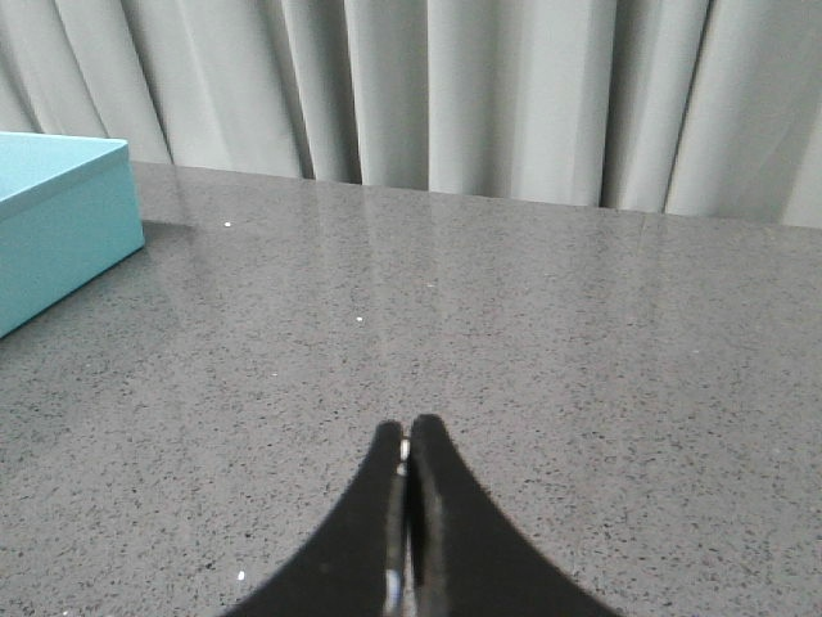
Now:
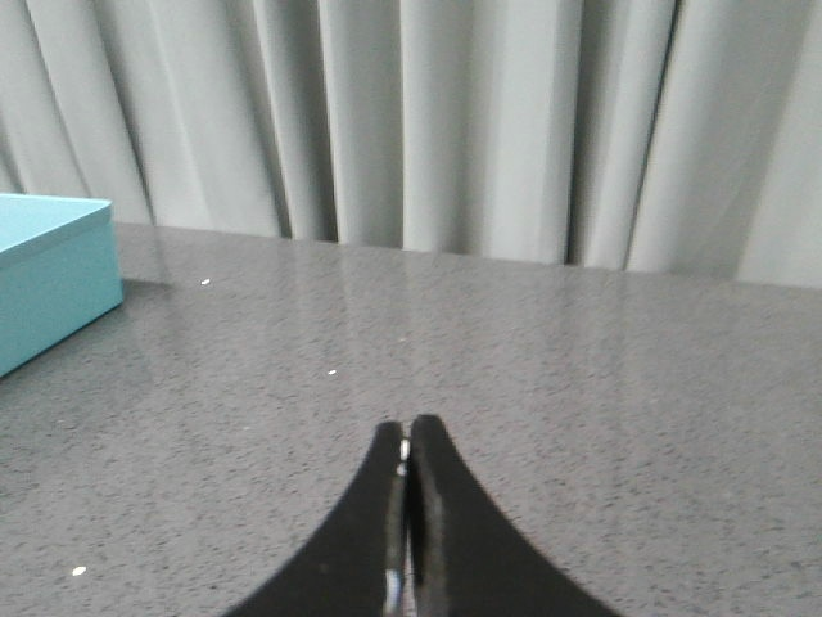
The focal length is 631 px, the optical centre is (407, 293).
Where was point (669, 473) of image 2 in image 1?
[714, 427]
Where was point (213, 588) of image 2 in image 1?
[248, 536]
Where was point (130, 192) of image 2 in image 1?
[148, 132]
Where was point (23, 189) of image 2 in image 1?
[39, 129]
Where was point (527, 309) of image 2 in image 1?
[561, 254]
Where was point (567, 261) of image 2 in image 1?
[602, 204]
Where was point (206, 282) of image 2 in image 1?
[228, 224]
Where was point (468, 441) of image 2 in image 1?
[501, 391]
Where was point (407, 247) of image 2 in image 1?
[433, 189]
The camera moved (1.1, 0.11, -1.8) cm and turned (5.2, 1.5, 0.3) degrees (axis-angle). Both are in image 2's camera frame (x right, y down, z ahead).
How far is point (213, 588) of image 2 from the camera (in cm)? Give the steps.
Match in image 1: (248, 536)
Lens distortion: small
With the camera's turn undone = (248, 536) rotated by (-5.2, -1.5, -0.3) degrees = (225, 607)
Disparity in y = 607 - 588 = 19 px
Pixels from centre = 607 - 293 = 314 px
Depth = (focal length · move down - pixels from centre · move ahead) / disparity = (631 · 0.11 - 314 · (-1.8)) / 19 = (69.41 - (-565.2)) / 19 = 634.61 / 19 = 33.4 cm
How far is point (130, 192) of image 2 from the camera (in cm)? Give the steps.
Match in image 1: (148, 132)
Lens distortion: small
With the camera's turn undone = (148, 132) rotated by (-5.2, -1.5, -0.3) degrees = (133, 192)
Disparity in x = 133 - 130 = 3 px, too small to triangulate
Estimated depth ≈ 83.7 cm
